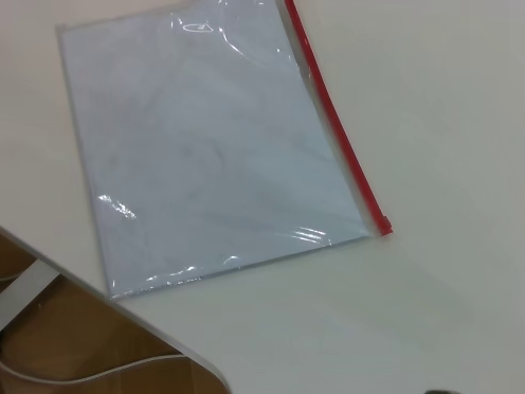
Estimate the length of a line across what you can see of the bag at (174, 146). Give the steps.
Actual size ≈ 22.5 cm
Edge pixels: (82, 165), (325, 115)
Size in pixels = √((325 − 82)² + (165 − 115)²) = 248 px
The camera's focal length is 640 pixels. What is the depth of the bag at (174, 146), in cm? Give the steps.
Distance = focal length × actual size ÷ size in pixels = 640 × 22.5 ÷ 248 = 58.1 cm
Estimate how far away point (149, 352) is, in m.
1.332
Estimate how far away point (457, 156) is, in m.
0.603
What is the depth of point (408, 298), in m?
0.527
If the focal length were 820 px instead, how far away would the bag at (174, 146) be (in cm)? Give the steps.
Distance = focal length × actual size ÷ size in pixels = 820 × 22.5 ÷ 248 = 74.4 cm
